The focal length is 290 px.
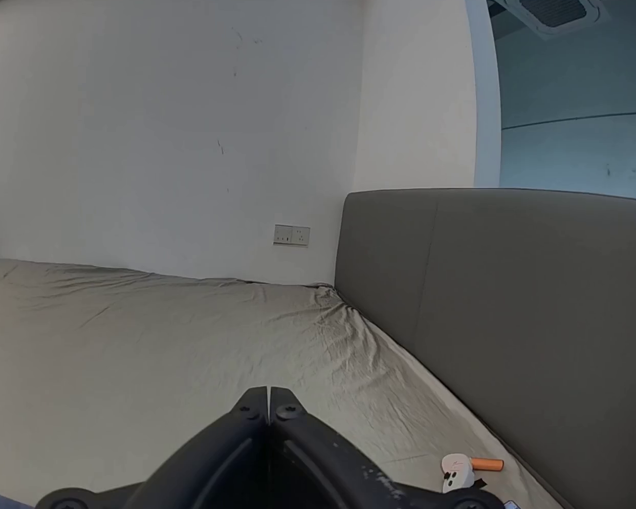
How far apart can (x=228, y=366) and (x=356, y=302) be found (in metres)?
0.688

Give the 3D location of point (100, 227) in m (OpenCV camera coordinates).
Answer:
(-1.073, -0.148, 1.166)

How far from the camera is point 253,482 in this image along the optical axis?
0.069 m

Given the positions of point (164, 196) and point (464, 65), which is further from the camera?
point (164, 196)

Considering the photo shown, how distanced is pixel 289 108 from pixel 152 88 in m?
0.703

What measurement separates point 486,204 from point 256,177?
3.450 feet

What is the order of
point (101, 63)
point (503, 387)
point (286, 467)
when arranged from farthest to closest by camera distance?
point (101, 63)
point (503, 387)
point (286, 467)

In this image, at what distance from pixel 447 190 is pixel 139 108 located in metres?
1.385

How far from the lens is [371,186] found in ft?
4.288

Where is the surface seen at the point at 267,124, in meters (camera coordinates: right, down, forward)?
(-0.230, -0.642, 1.324)

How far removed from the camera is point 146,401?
0.449 metres

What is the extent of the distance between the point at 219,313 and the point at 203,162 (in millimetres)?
750

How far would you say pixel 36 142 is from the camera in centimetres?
96.2

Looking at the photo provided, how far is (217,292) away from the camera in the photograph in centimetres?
117.8

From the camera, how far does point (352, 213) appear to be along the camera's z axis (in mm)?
1335

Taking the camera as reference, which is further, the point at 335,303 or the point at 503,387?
the point at 335,303

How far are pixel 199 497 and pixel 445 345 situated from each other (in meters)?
0.737

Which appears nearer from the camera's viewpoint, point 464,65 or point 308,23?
point 464,65

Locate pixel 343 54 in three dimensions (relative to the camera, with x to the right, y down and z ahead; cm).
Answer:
(17.7, -109.4, 136.0)

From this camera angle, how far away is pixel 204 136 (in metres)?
1.249

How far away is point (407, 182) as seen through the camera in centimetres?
102.8

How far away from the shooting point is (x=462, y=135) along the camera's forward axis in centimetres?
75.2

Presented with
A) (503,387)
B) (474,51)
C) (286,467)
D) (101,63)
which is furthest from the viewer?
(101,63)
